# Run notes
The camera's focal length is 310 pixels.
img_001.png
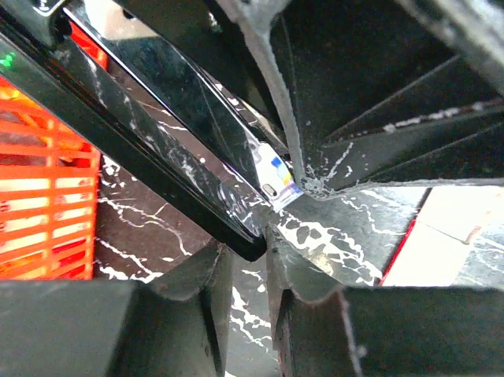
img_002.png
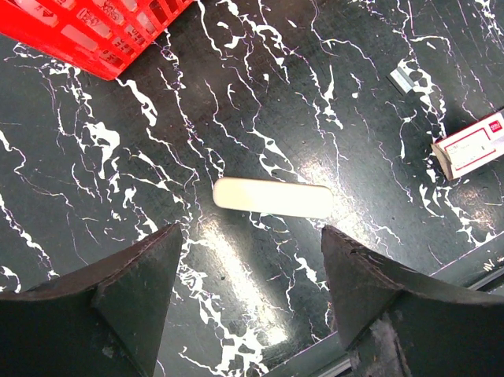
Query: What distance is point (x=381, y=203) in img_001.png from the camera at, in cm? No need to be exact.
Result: 24
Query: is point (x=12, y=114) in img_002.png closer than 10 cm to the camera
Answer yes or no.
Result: No.
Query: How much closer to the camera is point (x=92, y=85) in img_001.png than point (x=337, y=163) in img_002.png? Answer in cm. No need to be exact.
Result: 22
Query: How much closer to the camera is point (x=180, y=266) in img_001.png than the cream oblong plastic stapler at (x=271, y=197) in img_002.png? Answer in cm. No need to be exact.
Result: 17
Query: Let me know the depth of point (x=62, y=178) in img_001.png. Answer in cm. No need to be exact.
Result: 26
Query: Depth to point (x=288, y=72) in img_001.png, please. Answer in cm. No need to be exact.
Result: 6
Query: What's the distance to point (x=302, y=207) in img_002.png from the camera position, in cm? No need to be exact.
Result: 26
